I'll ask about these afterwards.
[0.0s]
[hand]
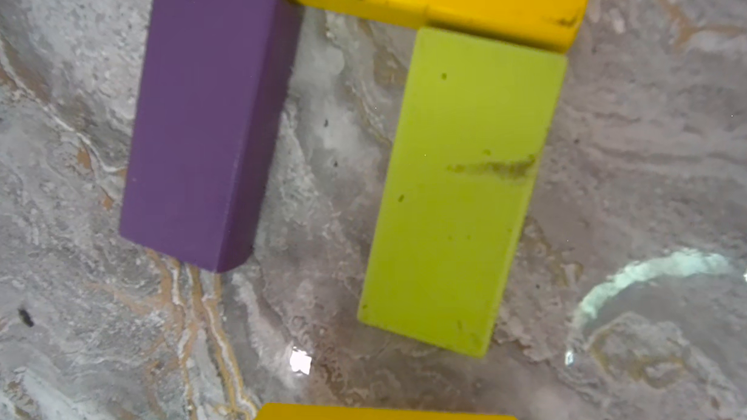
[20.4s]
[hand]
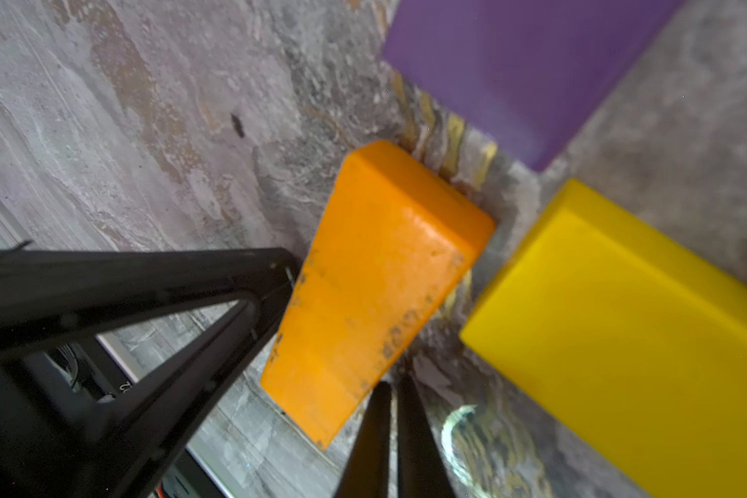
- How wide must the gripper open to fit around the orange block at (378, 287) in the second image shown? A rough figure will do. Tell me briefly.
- Best guess: 28 mm.
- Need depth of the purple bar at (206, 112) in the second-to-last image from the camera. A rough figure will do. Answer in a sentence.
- It's about 91 mm away.
